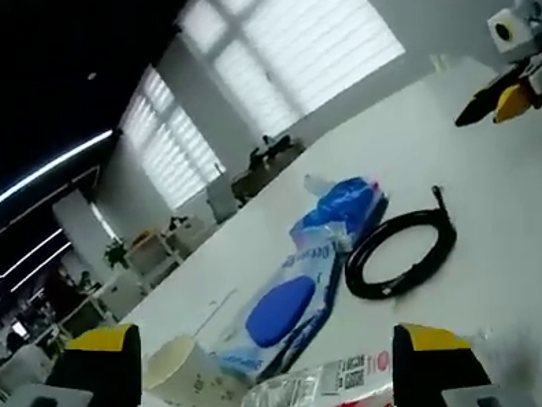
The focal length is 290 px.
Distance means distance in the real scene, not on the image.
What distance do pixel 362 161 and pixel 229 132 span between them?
2.464m

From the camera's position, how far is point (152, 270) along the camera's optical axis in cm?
270.4

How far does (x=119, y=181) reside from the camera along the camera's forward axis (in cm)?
485.3

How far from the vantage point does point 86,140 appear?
12.096ft

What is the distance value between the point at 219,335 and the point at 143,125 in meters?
3.999

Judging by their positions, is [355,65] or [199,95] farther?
[199,95]

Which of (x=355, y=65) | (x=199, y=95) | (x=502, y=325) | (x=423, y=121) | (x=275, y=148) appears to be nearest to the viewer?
(x=502, y=325)

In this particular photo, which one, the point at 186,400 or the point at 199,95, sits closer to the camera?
the point at 186,400

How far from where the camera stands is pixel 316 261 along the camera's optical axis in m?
0.385

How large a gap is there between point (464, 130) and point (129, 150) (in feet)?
15.484

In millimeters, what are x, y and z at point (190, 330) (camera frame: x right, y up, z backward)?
(-142, -227, -468)

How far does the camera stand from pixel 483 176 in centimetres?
30.2

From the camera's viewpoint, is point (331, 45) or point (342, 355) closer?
point (342, 355)

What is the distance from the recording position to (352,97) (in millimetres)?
2150

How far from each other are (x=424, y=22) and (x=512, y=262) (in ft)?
6.764

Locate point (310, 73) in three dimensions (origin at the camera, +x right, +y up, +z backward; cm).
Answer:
(32.5, 108.6, -224.3)

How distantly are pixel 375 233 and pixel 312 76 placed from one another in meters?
2.201

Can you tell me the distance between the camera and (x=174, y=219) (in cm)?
335.7

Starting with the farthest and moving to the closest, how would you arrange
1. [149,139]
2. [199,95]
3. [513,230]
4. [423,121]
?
[149,139]
[199,95]
[423,121]
[513,230]

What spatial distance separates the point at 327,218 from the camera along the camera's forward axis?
40.4 centimetres

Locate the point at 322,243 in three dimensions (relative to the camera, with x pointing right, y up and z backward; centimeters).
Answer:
(7.1, -5.5, -39.7)

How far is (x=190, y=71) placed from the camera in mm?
2861

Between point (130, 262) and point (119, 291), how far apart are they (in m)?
0.321
